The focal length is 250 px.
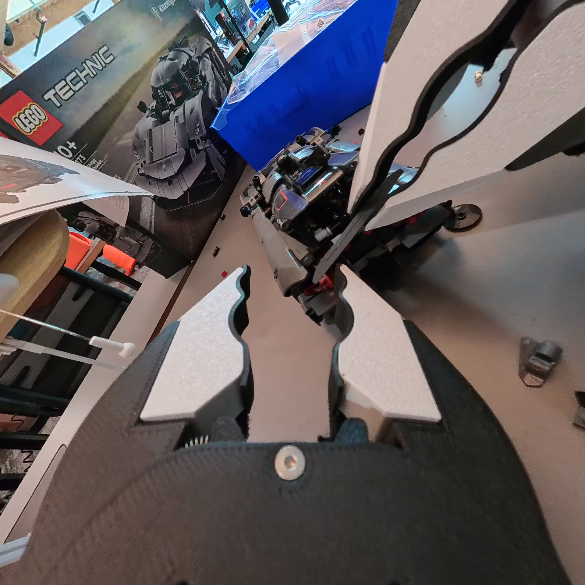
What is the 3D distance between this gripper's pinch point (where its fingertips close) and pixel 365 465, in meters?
0.115

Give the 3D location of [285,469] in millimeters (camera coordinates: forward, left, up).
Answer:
(51, 2, -37)

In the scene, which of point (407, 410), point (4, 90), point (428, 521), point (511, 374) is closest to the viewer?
point (428, 521)

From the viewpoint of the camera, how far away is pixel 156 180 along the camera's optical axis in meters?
0.370

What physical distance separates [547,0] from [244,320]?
0.161 m

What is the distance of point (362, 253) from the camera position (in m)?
0.160

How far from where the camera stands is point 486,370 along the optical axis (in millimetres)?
132

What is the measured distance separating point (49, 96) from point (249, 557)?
44.7 cm

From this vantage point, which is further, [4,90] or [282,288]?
[4,90]

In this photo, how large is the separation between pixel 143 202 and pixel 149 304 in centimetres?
17.2

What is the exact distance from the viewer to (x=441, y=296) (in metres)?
0.164

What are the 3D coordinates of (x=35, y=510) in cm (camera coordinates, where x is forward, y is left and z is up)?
(30.6, 32.1, -27.2)

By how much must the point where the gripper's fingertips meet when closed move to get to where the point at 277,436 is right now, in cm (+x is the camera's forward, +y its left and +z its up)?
(2.7, 1.1, -12.0)

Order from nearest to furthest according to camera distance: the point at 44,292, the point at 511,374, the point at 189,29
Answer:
the point at 511,374, the point at 189,29, the point at 44,292

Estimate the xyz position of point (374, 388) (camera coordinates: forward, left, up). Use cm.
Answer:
(6.8, -2.3, -2.6)

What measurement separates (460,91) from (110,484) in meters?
0.385

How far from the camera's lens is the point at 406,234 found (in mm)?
158

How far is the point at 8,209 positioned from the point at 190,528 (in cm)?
21.3

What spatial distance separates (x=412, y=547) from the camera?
1.55 inches

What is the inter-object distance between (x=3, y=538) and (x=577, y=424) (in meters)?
0.593

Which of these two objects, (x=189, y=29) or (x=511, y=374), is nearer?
(x=511, y=374)

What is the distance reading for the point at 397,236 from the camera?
0.158m

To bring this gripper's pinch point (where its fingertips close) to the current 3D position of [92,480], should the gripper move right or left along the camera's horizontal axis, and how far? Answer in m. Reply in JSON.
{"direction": "left", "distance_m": 0.041}

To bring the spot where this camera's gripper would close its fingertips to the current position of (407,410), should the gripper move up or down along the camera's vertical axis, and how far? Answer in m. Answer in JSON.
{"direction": "down", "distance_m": 0.046}

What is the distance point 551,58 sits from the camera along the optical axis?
71mm

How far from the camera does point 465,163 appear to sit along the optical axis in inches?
3.68

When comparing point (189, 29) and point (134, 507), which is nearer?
point (134, 507)
